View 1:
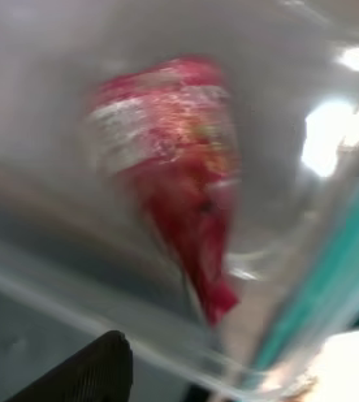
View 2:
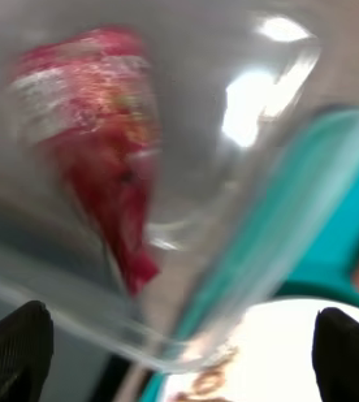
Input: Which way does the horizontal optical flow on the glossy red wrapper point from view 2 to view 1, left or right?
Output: right
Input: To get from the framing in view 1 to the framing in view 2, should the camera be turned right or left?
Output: right
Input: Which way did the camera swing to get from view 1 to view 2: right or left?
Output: right
